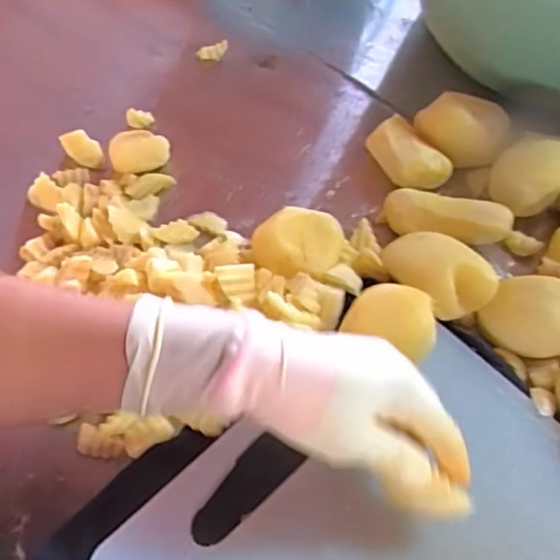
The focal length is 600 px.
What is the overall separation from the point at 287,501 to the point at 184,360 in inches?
5.37

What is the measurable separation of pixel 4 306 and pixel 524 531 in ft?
1.014

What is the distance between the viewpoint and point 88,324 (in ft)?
0.929

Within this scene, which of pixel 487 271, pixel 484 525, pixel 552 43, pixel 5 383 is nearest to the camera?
pixel 5 383

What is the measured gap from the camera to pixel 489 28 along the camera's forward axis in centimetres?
48.0

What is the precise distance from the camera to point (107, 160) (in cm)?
52.1

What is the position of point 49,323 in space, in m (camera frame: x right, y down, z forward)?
(-0.109, 0.020, 0.284)

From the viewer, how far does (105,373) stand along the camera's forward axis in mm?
289

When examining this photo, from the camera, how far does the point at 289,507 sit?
0.360 m

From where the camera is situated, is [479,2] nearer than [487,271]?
No

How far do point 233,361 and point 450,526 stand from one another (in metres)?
0.176

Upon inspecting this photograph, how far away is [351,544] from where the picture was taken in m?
0.348

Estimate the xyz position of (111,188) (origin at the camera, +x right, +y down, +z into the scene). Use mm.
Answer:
(-138, -75, 493)

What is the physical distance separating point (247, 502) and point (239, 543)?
23mm

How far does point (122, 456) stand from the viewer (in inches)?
15.24

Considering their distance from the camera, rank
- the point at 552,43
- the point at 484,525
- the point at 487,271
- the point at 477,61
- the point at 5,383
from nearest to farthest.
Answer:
the point at 5,383, the point at 484,525, the point at 487,271, the point at 552,43, the point at 477,61

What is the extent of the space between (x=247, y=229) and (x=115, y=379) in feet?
0.730

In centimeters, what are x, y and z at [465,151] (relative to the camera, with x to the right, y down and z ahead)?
(15.3, -10.6, 48.9)

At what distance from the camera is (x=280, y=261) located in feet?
1.416

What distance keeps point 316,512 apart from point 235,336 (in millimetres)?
143

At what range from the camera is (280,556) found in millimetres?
350

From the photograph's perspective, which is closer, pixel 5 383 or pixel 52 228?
pixel 5 383

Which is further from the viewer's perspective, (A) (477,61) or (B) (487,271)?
(A) (477,61)
